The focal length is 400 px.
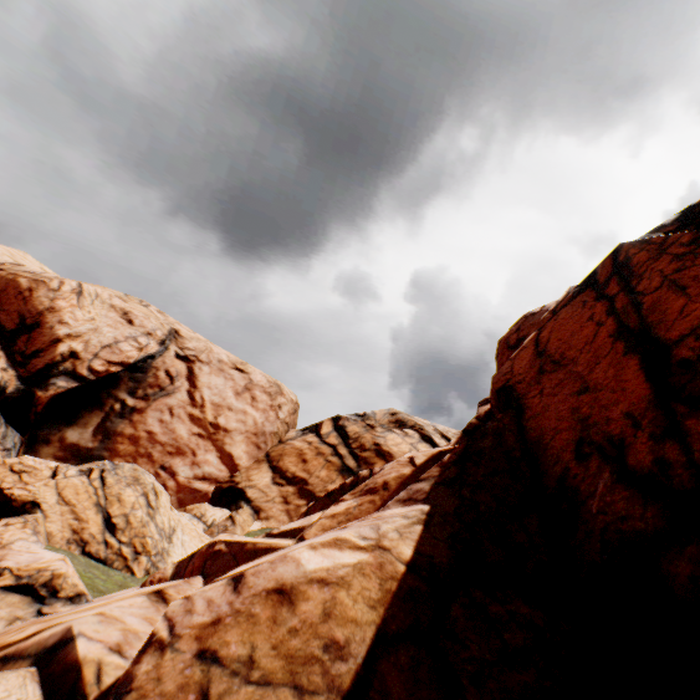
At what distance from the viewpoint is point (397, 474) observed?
14880mm

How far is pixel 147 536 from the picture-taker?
1946cm

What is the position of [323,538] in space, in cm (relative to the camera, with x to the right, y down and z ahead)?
(-54, 387, 816)

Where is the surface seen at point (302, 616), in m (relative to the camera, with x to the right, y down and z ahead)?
(-0.76, 4.30, 6.46)

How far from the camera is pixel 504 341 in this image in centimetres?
1792

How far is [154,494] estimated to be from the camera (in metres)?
22.7

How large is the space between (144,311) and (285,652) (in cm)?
3752

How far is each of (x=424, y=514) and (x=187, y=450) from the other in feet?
95.0

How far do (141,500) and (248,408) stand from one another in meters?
17.5

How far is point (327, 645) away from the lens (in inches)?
243

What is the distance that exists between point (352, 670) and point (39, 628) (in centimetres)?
788

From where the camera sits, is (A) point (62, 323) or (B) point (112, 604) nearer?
(B) point (112, 604)

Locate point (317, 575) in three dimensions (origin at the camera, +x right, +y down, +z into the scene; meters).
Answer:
(-0.58, 4.01, 7.10)

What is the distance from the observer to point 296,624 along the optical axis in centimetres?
634

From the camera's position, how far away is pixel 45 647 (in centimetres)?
837

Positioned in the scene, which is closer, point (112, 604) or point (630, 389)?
point (630, 389)

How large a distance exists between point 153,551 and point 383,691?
1698 cm

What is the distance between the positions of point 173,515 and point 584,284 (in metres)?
24.3

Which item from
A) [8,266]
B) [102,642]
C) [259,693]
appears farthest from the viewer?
[8,266]

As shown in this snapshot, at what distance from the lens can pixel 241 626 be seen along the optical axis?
6.27 metres

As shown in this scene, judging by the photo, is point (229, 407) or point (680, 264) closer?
point (680, 264)

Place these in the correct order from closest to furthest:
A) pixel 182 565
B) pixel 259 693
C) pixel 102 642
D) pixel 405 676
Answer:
pixel 259 693 → pixel 405 676 → pixel 102 642 → pixel 182 565

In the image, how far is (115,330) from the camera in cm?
3171
